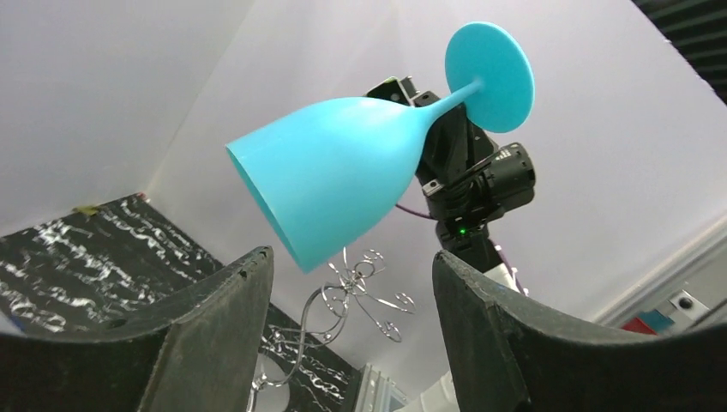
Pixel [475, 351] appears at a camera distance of 9 cm.
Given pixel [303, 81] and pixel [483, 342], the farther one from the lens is pixel [303, 81].
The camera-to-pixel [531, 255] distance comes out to 82 cm.
